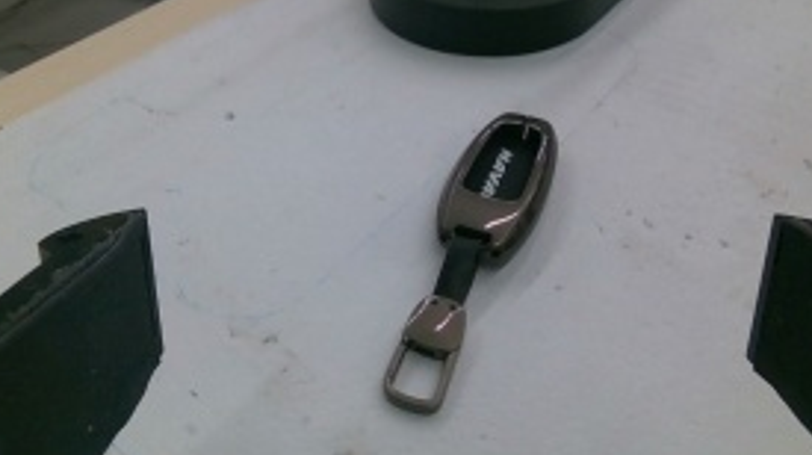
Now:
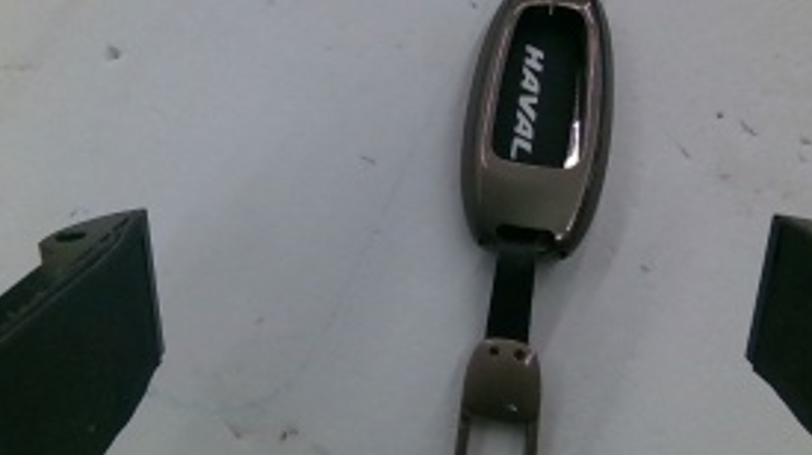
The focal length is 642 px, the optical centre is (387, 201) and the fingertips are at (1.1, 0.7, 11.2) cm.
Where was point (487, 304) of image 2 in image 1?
[437, 277]
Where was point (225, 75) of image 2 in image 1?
[299, 138]
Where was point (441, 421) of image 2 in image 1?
[385, 351]
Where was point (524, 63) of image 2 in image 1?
[498, 155]
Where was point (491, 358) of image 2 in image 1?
[431, 306]
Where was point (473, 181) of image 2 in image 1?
[445, 200]
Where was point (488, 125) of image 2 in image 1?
[463, 174]
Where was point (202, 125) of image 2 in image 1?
[273, 160]
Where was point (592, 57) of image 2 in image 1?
[541, 150]
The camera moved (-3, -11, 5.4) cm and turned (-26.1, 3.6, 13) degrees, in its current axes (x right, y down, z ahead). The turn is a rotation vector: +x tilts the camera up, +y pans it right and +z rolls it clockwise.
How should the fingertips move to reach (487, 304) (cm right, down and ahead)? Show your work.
In image 1: (437, 277)
Lens distortion: small
With the camera's turn undone = (437, 277) rotated by (26.1, -3.6, -13) degrees = (380, -31)
Disparity in y = -31 - 304 = -335 px
Pixels from centre = -31 - 201 = -232 px
Depth = (focal length · move down - pixels from centre · move ahead) / disparity = (642 · (-11) - (-232) · 5.4) / (-335) = (-7062 - (-1252.8)) / (-335) = -5809.2 / (-335) = 17.3 cm
Right of the camera = (x - centre x) · depth / focal length = (487 - 387) · 17.3 / 642 = 2.7 cm
Down from the camera = (y - centre y) · depth / focal length = (304 - 201) · 17.3 / 642 = 2.8 cm
From the fingertips = (right, down, depth) - fingertips = (2.7, 2.8, 17.3) - (1.1, 0.7, 11.2) = (1.6, 2.1, 6.1) cm
Between the fingers? no
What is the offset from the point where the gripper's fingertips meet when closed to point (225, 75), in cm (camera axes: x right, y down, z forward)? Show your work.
In image 1: (299, 138)
Lens distortion: small
With the camera's turn undone = (299, 138) rotated by (26.1, -3.6, -13) degrees = (188, -163)
Disparity in y = -163 - 75 = -238 px
Pixels from centre = -163 - 201 = -364 px
Depth = (focal length · move down - pixels from centre · move ahead) / disparity = (642 · (-11) - (-364) · 5.4) / (-238) = (-7062 - (-1965.6)) / (-238) = -5096.4 / (-238) = 21.4 cm
Right of the camera = (x - centre x) · depth / focal length = (225 - 387) · 21.4 / 642 = -5.4 cm
Down from the camera = (y - centre y) · depth / focal length = (75 - 201) · 21.4 / 642 = -4.2 cm
From the fingertips = (right, down, depth) - fingertips = (-5.4, -4.2, 21.4) - (1.1, 0.7, 11.2) = (-6.5, -4.9, 10.2) cm
Between the fingers? no
